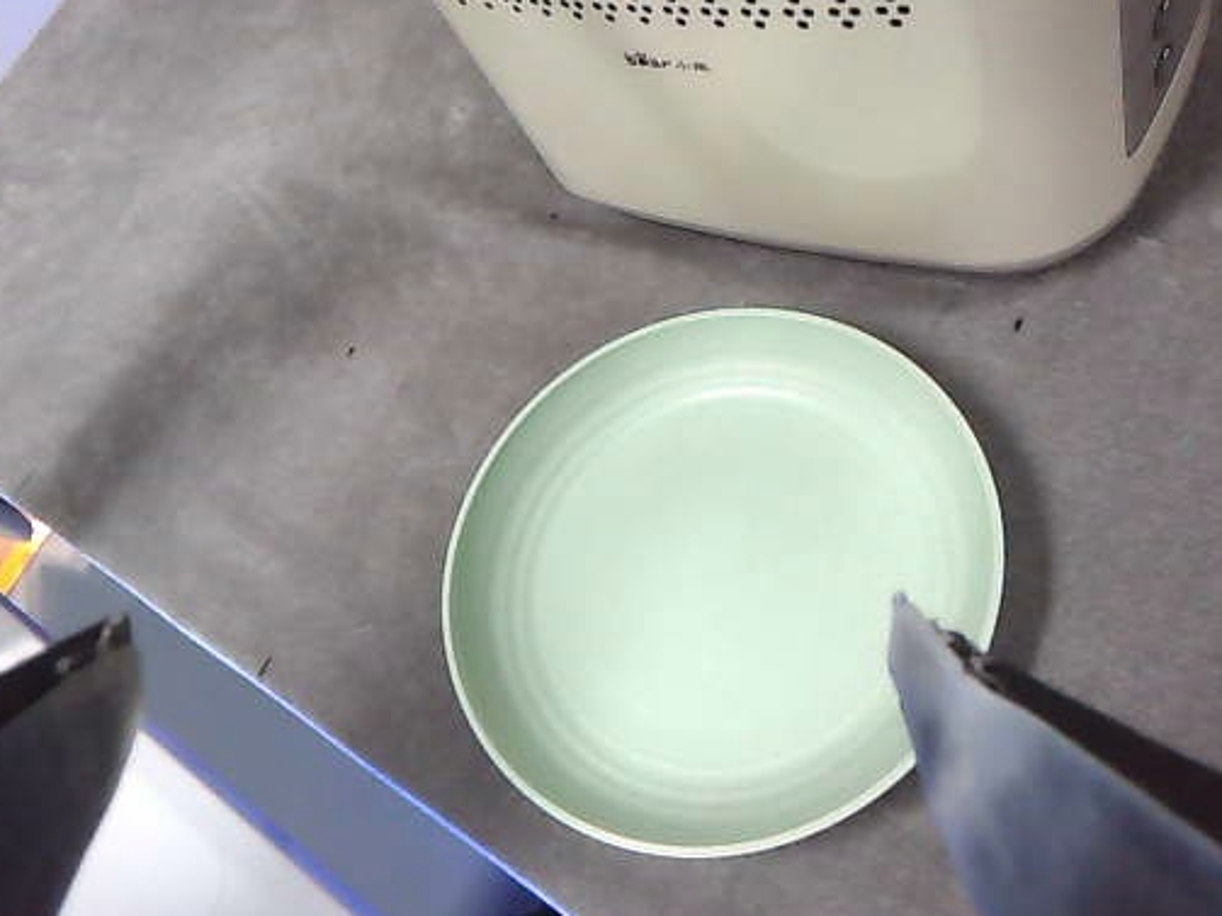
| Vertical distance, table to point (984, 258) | 25 mm |
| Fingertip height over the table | 255 mm |
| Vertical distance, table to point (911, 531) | 0 mm |
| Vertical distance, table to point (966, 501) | 16 mm |
